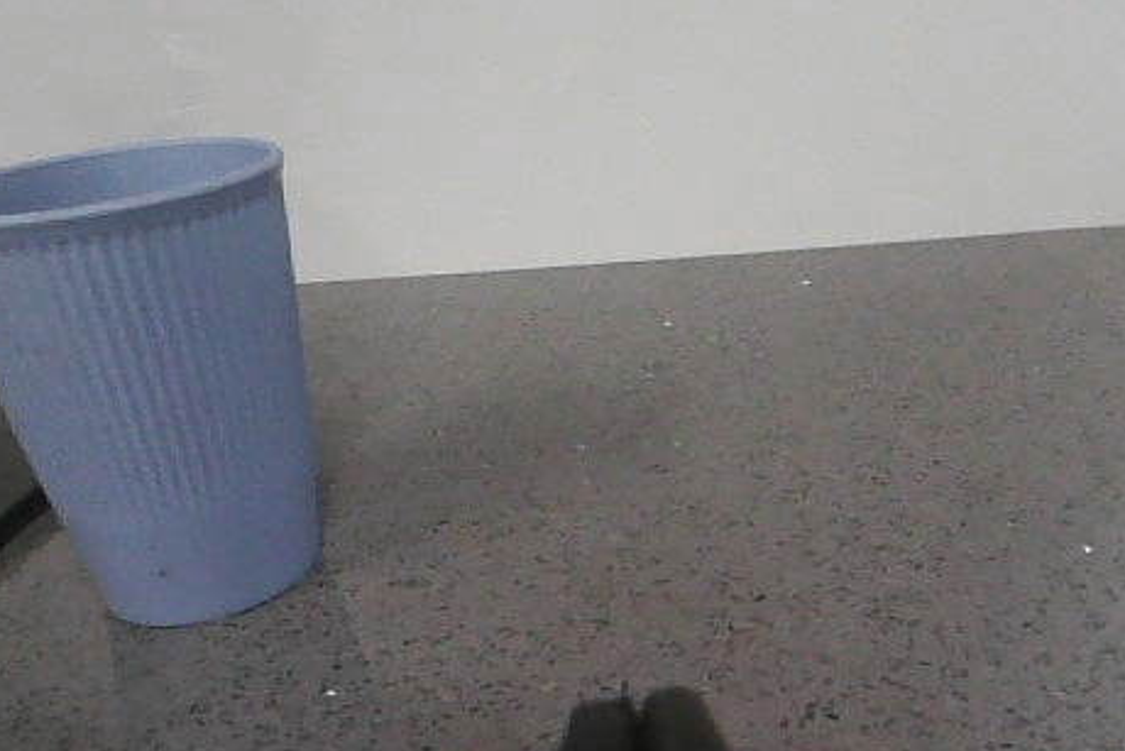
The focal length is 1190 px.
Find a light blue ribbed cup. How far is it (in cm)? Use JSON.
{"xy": [116, 277], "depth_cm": 25.5}
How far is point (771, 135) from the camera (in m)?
0.532
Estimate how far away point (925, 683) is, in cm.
25.3
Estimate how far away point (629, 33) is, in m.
0.520
